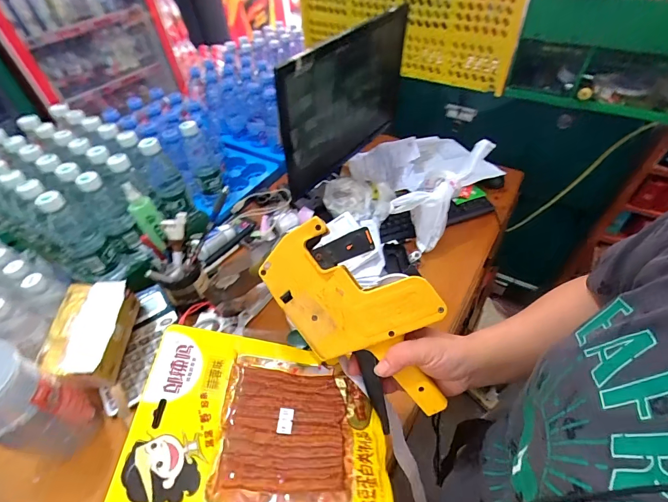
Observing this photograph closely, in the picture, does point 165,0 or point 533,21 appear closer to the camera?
point 533,21

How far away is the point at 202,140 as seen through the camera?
2.698ft

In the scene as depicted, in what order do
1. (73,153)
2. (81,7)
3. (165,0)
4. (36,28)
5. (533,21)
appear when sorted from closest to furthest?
(73,153) → (533,21) → (36,28) → (81,7) → (165,0)

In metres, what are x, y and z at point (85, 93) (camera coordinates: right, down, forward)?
(-1.230, -0.777, 1.860)

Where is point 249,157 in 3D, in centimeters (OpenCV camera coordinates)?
(-24.2, -26.6, 104.7)

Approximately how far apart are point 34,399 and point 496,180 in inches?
39.86

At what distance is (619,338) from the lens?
22.2cm

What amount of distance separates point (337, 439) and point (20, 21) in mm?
2139

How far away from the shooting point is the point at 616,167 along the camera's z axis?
0.963m

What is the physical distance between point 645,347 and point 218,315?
0.608 m

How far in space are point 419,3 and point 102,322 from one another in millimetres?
1014

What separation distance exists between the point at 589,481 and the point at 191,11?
291.7 cm

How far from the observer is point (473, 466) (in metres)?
0.370

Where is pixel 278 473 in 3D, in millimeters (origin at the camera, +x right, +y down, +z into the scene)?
(-46, 186, 289)

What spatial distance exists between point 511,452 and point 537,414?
76mm

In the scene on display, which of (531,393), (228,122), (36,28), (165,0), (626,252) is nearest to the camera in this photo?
(531,393)

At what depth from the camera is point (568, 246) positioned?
118.6cm

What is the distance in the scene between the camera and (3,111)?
1.746 meters

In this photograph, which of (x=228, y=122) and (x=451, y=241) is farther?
(x=228, y=122)

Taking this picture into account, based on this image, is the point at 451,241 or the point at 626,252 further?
the point at 451,241

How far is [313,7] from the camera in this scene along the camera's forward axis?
107.7 centimetres

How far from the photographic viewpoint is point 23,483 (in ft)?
1.693

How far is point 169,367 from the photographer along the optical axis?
318 mm
